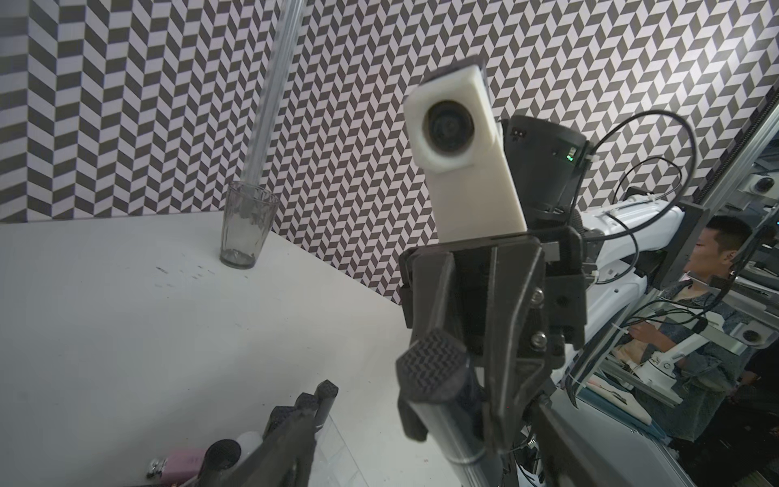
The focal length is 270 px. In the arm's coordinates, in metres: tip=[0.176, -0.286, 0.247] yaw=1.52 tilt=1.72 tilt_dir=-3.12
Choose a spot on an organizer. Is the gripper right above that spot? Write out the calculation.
Organizer: at (337, 455)
Going straight down, the gripper lands: below the image
Offset right in the image ≈ 0.007 m
Offset up in the image ≈ 0.166 m
Image right, in the arm's axes = (cos(yaw), sin(yaw)) = (cos(1.52), sin(1.52)) = (0.051, 0.999)
Image up, in the arm's axes = (-sin(yaw), cos(yaw)) = (-0.999, 0.051)
Move = offset right × image right + offset up × image up = 0.007 × (0.051, 0.999) + 0.166 × (-0.999, 0.051) = (-0.165, 0.015) m
Goal = tip + move = (0.176, -0.286) + (-0.165, 0.015) = (0.011, -0.271) m
Distance to move = √((-0.165)² + 0.015²) = 0.166 m
Lined up (within 0.02 m)? 0.166 ≥ 0.02, so no
